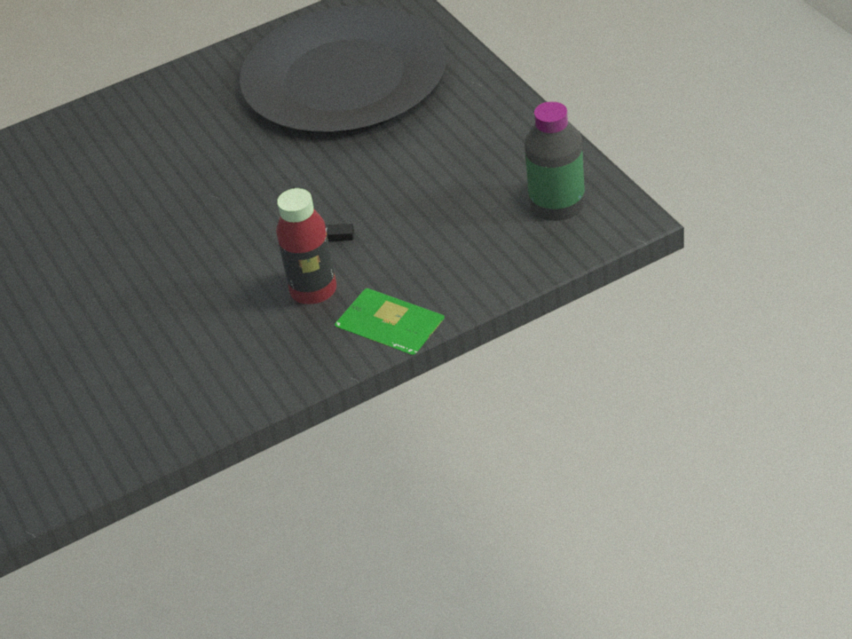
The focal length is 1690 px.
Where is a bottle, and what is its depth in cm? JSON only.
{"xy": [554, 164], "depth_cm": 154.5}
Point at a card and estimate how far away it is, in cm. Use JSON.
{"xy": [390, 321], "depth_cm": 151.9}
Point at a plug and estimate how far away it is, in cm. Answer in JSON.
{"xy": [340, 232], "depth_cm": 159.9}
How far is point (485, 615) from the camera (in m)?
2.395
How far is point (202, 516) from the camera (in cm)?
258.1
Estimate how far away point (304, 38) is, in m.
1.833
